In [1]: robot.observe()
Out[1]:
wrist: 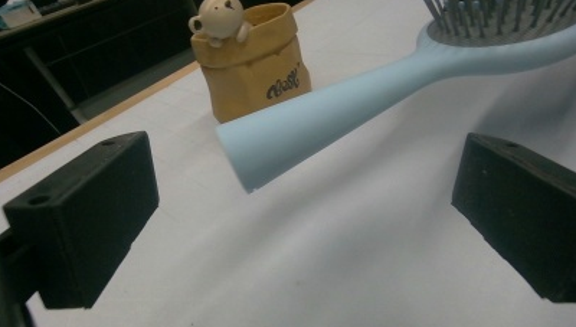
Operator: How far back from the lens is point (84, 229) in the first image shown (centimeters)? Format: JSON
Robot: {"value_cm": 6.2}
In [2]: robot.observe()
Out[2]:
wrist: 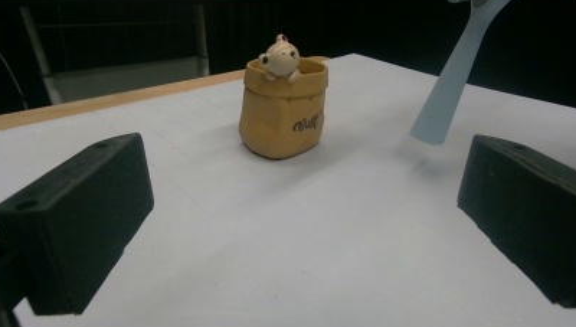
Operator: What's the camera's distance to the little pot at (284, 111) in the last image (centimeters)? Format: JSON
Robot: {"value_cm": 26.7}
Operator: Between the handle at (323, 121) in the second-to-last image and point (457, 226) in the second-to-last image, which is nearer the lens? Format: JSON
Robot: {"value": "handle at (323, 121) in the second-to-last image"}
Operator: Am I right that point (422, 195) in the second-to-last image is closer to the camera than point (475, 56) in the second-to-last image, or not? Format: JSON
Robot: {"value": false}
